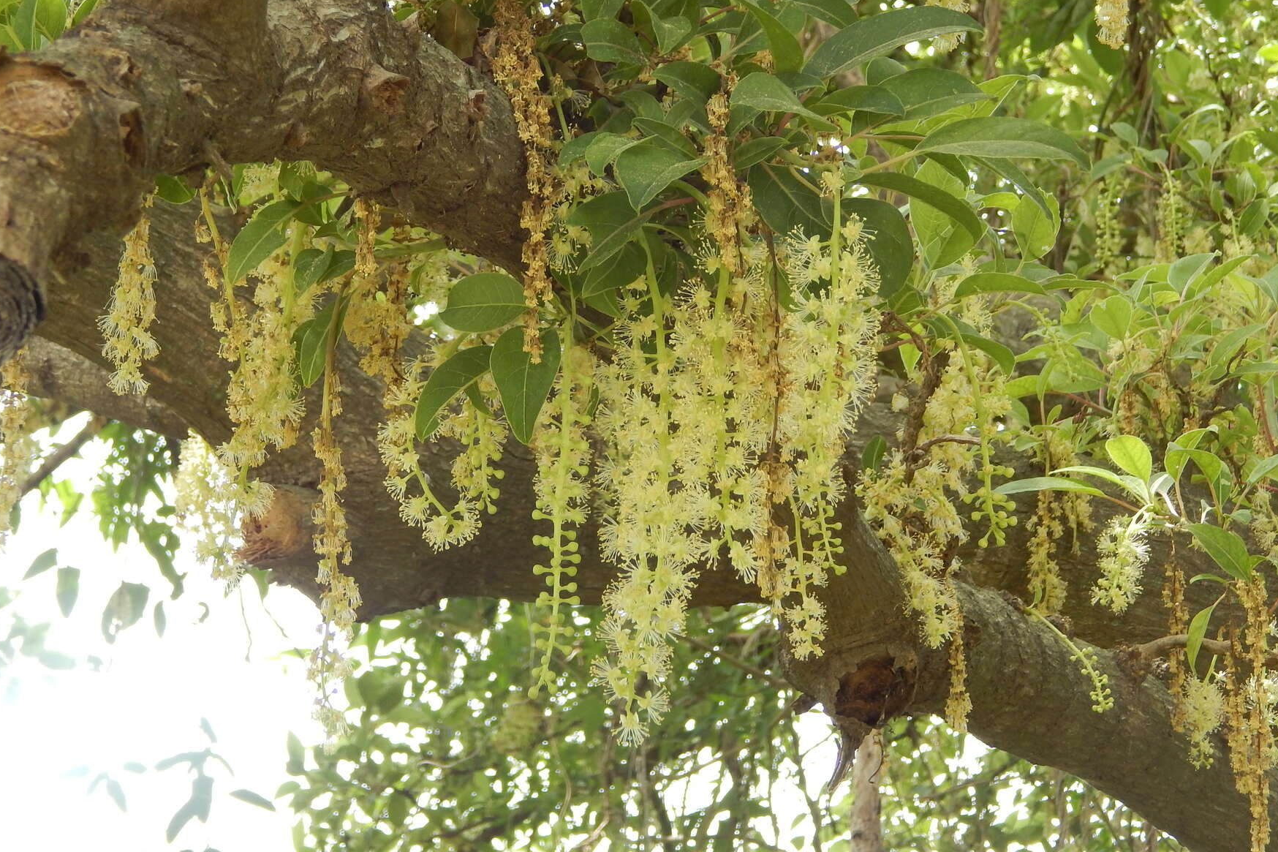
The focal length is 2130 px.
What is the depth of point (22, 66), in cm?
96.5
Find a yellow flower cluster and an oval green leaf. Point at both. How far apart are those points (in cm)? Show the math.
Yellow flower cluster: at (729, 450), depth ≈ 119.9 cm
Oval green leaf: at (523, 377), depth ≈ 130.7 cm
Difference in the image plane ≈ 12.3 cm
Depth difference = 130.7 - 119.9 = 10.8 cm
Distance = sqrt(difference in the image plane^2 + depth difference^2) = sqrt(12.3^2 + 10.8^2) = 16.4 cm
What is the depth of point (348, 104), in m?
1.18
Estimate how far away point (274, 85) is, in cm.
113.0
